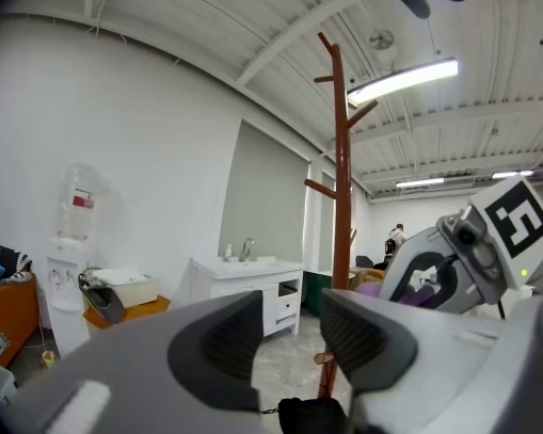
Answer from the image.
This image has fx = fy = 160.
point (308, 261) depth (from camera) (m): 2.4
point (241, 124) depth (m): 1.8
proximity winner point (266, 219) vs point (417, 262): point (417, 262)
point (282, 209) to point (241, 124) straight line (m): 1.2
